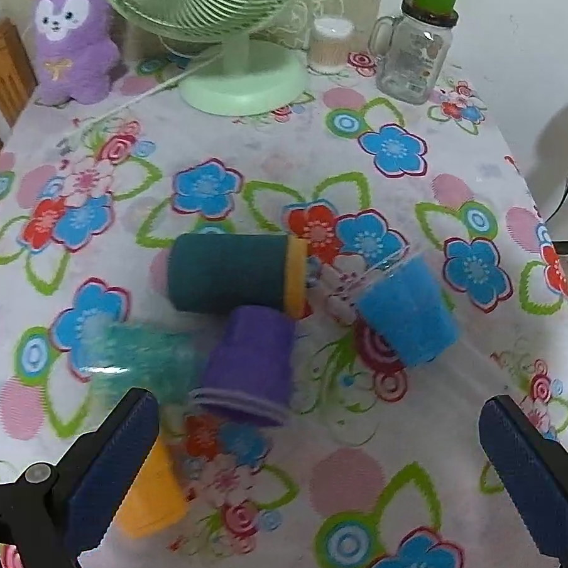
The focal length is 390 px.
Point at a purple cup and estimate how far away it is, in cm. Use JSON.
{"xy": [248, 382], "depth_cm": 23.0}
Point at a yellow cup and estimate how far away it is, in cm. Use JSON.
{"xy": [154, 504], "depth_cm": 20.9}
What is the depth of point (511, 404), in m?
0.099
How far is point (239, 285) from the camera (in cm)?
28.2
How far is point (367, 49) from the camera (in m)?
0.539
